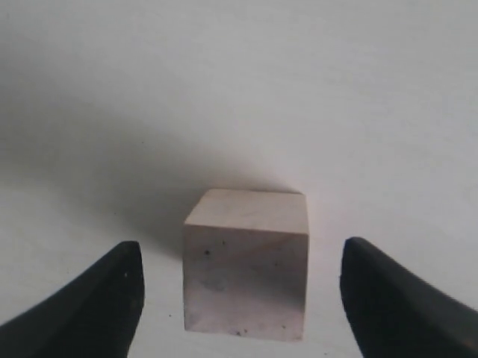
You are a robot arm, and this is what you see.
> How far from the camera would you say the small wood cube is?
Depth: 0.115 m.
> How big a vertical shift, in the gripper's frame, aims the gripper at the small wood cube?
Just 0.006 m up.
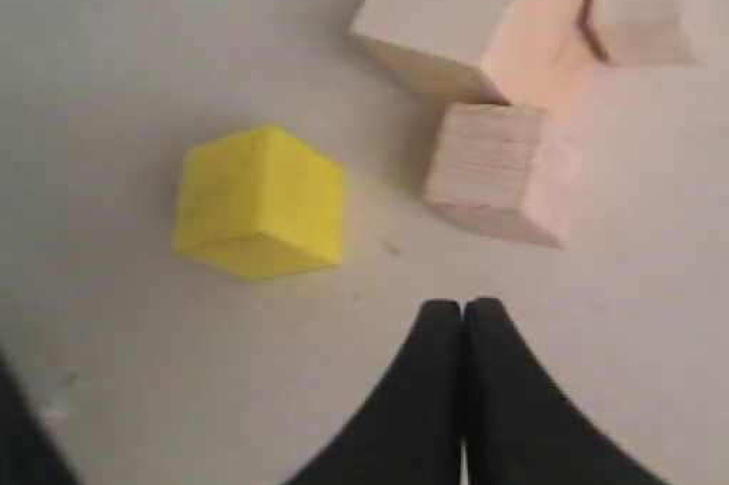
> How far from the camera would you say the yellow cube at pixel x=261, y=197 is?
Depth: 0.345 m.
